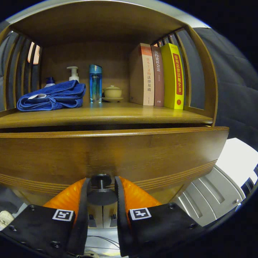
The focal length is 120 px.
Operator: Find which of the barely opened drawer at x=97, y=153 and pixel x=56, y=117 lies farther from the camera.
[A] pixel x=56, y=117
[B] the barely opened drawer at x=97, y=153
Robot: [A] pixel x=56, y=117
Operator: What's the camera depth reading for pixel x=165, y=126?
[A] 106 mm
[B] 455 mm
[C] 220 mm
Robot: [C] 220 mm
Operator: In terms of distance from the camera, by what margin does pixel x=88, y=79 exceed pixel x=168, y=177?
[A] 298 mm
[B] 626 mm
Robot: [A] 298 mm
